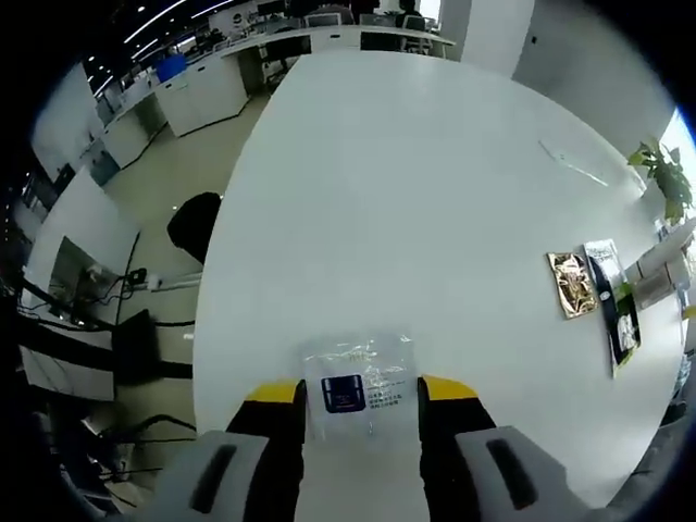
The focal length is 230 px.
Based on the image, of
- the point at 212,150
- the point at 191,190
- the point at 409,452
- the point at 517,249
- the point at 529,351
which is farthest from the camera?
the point at 212,150

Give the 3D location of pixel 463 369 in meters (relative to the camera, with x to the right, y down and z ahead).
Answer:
(0.066, 0.059, 0.124)

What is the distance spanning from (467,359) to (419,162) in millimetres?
176

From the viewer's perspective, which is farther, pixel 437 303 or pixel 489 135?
pixel 489 135

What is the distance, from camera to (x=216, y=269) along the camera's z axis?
0.494 feet

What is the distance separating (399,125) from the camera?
0.23 meters

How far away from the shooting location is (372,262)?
153mm

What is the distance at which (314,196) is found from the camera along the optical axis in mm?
177

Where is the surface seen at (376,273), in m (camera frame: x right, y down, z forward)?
(0.012, -0.001, 0.150)

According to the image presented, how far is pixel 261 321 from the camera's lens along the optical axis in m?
0.14

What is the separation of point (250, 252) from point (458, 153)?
0.23 metres

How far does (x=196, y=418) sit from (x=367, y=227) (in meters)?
0.19

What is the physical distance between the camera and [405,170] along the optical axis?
191 mm

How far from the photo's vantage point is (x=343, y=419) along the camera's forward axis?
0.11 metres

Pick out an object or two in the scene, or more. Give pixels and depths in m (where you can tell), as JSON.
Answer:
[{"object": "white table", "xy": [413, 185], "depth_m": 0.183}, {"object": "black chair", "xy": [194, 223], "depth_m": 0.752}, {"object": "clear sachet", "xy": [357, 383]}, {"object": "plant", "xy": [666, 183]}, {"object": "gold sachet", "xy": [568, 283]}, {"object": "packet", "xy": [614, 310]}]

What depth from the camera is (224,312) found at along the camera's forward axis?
0.450 feet

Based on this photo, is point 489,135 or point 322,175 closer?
point 322,175

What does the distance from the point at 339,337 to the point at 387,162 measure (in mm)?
160
